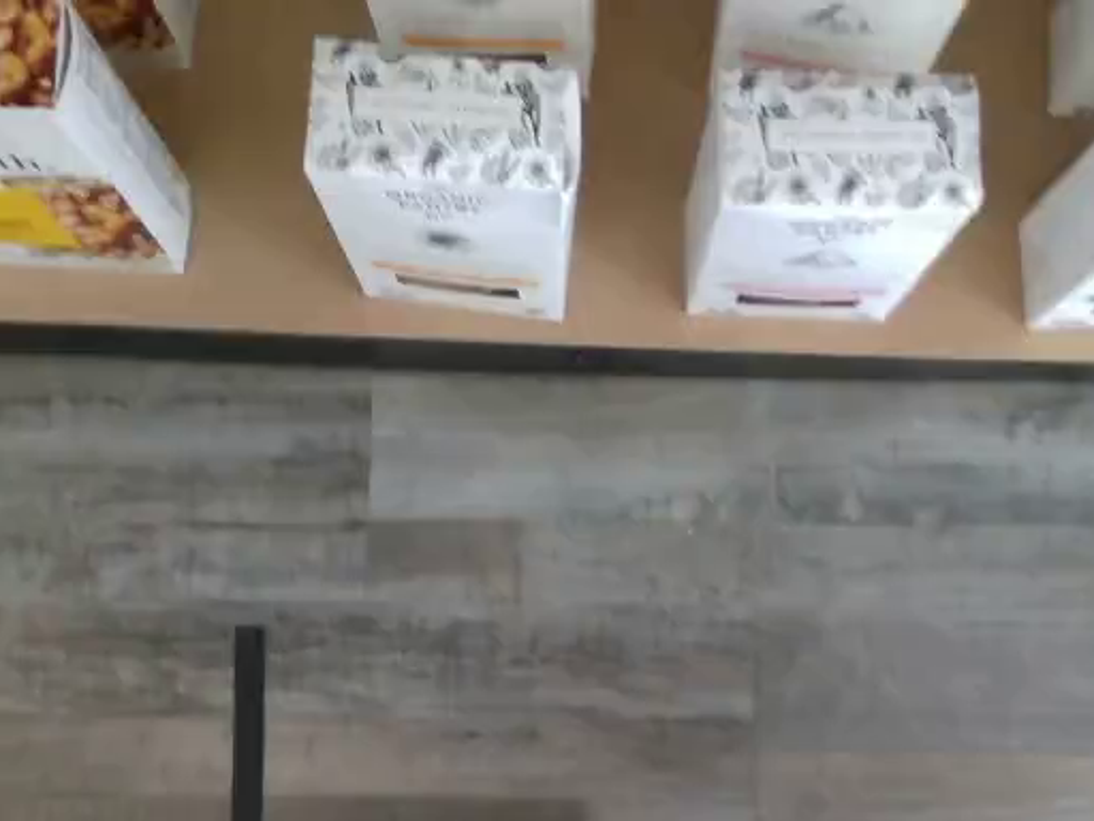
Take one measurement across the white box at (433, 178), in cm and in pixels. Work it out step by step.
Real span ~ 12.3 cm
Edge pixels: (307, 163), (574, 195)
Span in pixels = sqrt((574 - 307)**2 + (195 - 163)**2) = 269 px
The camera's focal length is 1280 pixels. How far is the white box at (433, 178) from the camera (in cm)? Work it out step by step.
Distance from the camera = focal length * real span / span in pixels = 1280 * 12.3 / 269 = 58.5 cm
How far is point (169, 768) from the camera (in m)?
0.800
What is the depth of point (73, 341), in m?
0.808
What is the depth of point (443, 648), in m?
0.814
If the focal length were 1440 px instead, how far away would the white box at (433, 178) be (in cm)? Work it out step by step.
Distance from the camera = focal length * real span / span in pixels = 1440 * 12.3 / 269 = 65.8 cm
